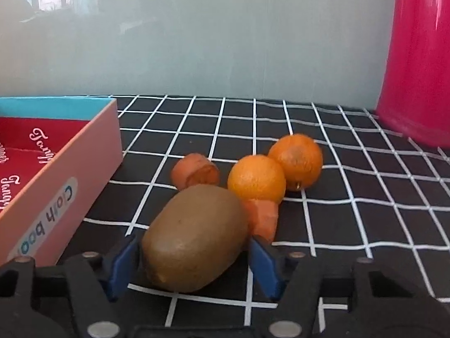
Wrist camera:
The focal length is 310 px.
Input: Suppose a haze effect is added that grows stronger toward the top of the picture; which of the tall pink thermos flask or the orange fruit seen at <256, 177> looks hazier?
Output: the tall pink thermos flask
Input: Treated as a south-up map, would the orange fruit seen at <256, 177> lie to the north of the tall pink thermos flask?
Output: yes
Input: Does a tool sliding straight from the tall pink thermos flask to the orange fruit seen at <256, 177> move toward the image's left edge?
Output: yes
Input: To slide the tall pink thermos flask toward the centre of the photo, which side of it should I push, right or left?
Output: right
